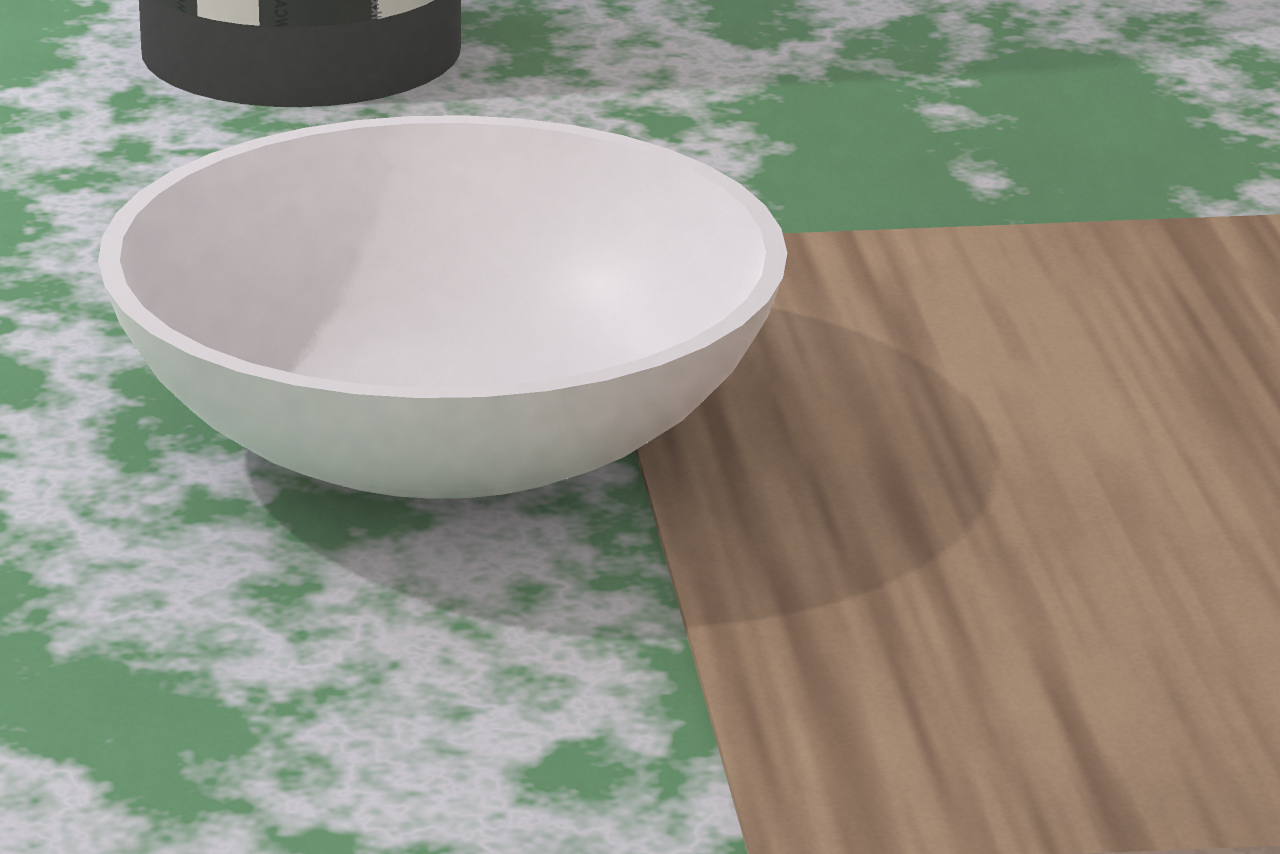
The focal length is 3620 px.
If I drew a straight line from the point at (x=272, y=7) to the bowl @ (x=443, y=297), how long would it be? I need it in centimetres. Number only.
10.2
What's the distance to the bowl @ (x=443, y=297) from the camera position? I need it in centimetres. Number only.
54.6
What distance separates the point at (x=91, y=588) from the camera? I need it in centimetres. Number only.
48.2
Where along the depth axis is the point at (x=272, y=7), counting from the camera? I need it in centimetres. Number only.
62.6
